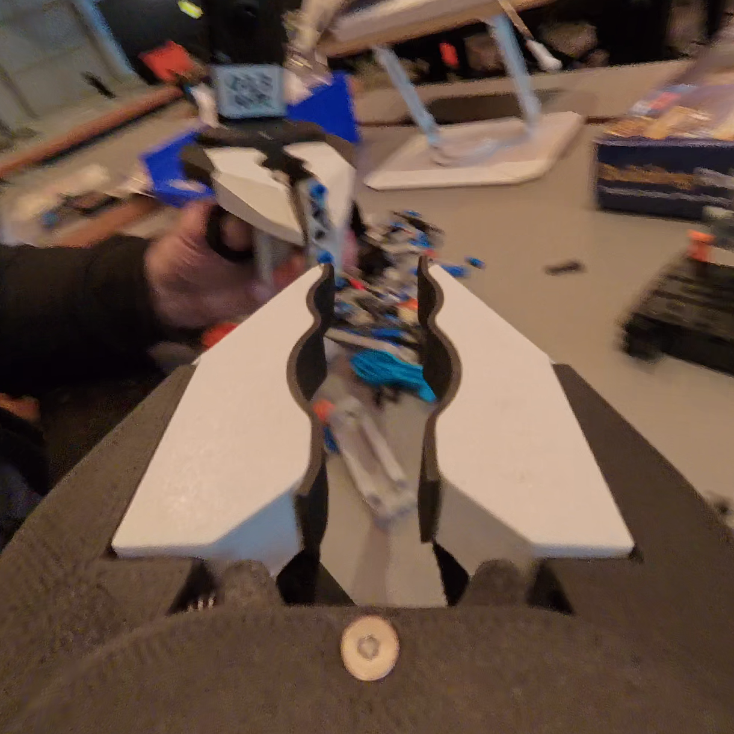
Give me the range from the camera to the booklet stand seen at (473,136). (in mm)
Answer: 561 mm
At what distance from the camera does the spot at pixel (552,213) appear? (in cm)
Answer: 40.0 cm
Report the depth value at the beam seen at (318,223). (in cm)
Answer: 17.5 cm
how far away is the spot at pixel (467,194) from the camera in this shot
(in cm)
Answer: 47.8 cm
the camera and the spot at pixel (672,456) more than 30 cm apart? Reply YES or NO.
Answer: NO
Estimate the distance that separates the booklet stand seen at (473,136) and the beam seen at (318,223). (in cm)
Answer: 47.4 cm
